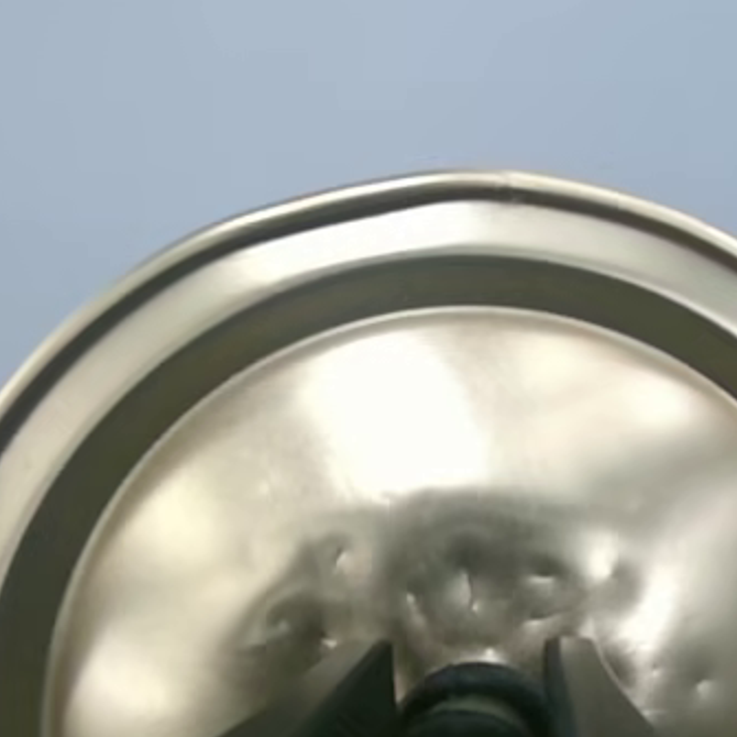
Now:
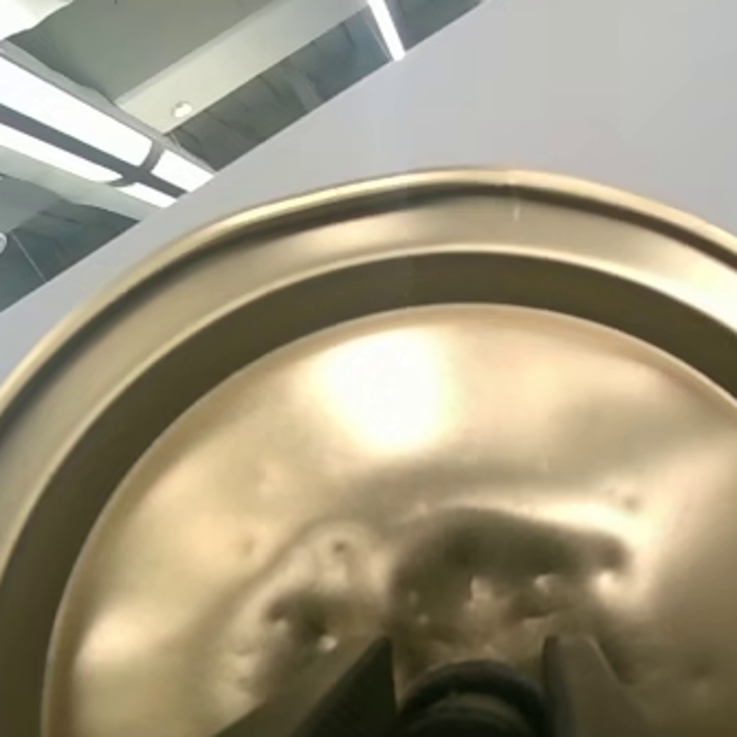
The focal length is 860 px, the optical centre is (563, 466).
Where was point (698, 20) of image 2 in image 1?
out of view
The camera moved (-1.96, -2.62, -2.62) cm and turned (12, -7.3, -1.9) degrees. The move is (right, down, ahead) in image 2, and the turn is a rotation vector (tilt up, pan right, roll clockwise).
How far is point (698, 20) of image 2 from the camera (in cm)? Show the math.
Same point in image 1: out of view, so can't triangulate
Depth by eye ≈ 37.1 cm
